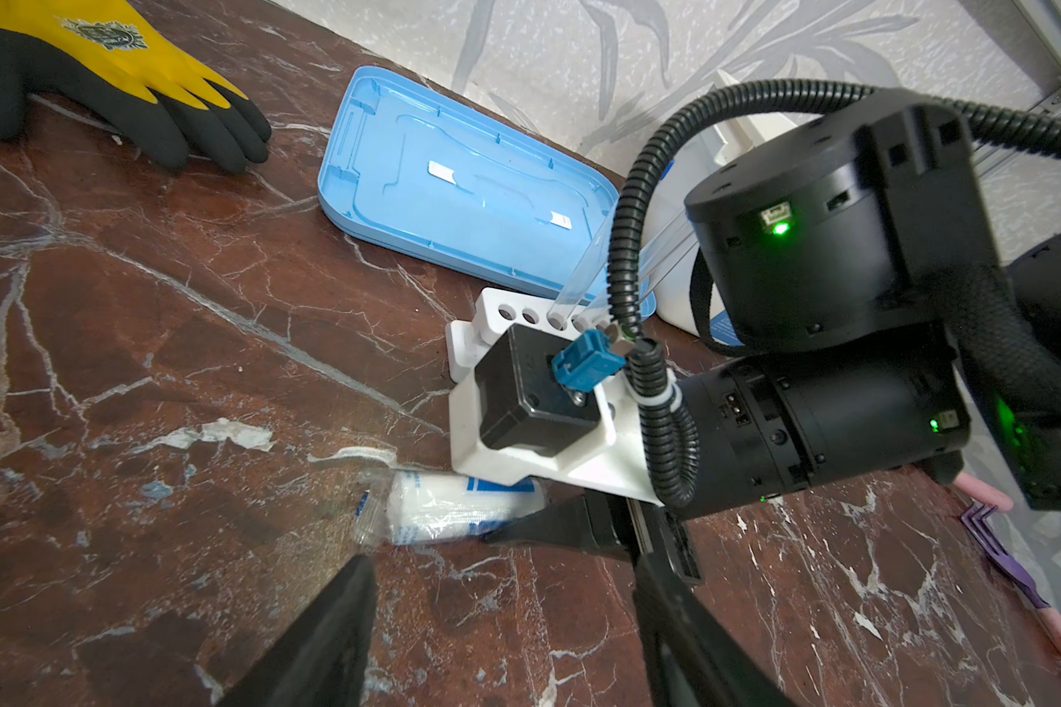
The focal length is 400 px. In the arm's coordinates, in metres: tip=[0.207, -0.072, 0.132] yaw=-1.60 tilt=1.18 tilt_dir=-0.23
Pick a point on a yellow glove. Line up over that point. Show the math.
Yellow glove: at (85, 50)
Where the gripper would land: (380, 634)
Error right in the picture: about -0.240 m
Error up in the picture: about 0.274 m
Picture right, in the arm's axes = (cos(yaw), sin(yaw)) = (cos(-1.60), sin(-1.60)) = (-0.029, -1.000)
Picture up, in the arm's axes = (-sin(yaw), cos(yaw)) = (1.000, -0.029)
Move = error right * picture right + error up * picture up = -0.240 * (-0.029, -1.000) + 0.274 * (1.000, -0.029) = (0.281, 0.232) m
Target = tip + move = (0.207, -0.072) + (0.281, 0.232) = (0.488, 0.160) m
Distance to move = sqrt(0.281^2 + 0.232^2) = 0.364 m
Already lined up (within 0.02 m)? 0.364 >= 0.02, so no
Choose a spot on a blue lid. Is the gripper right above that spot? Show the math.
Blue lid: at (438, 185)
Where the gripper would land: (380, 634)
Error right in the picture: about -0.008 m (measured parallel to the ground, though from here the point appears right of the landing spot)
Error up in the picture: about 0.337 m
Picture right, in the arm's axes = (cos(yaw), sin(yaw)) = (cos(-1.60), sin(-1.60)) = (-0.029, -1.000)
Picture up, in the arm's axes = (-sin(yaw), cos(yaw)) = (1.000, -0.029)
Move = error right * picture right + error up * picture up = -0.008 * (-0.029, -1.000) + 0.337 * (1.000, -0.029) = (0.337, -0.002) m
Target = tip + move = (0.207, -0.072) + (0.337, -0.002) = (0.544, -0.074) m
Distance to move = sqrt(0.337^2 + (-0.002)^2) = 0.337 m
Lined up (within 0.02 m)? 0.337 >= 0.02, so no
